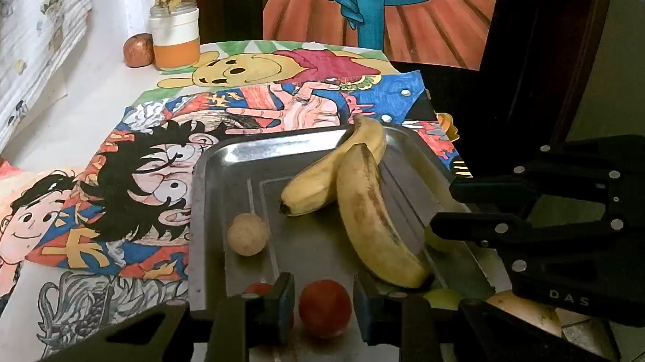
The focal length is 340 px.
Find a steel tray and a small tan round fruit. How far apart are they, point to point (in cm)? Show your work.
Steel tray: at (247, 159), depth ≈ 29.8 cm
Small tan round fruit: at (249, 233), depth ≈ 20.7 cm
Difference across the image ≈ 6.0 cm
Depth difference = 29.8 − 20.7 = 9.1 cm
Distance = √(difference across the image² + depth difference²) = √(6.0² + 9.1²) = 10.9 cm
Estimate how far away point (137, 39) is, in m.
0.47
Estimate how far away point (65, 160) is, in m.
0.29
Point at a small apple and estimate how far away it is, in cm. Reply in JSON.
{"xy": [139, 49], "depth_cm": 47.7}
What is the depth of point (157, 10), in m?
0.42
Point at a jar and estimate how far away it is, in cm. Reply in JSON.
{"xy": [175, 36], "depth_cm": 44.8}
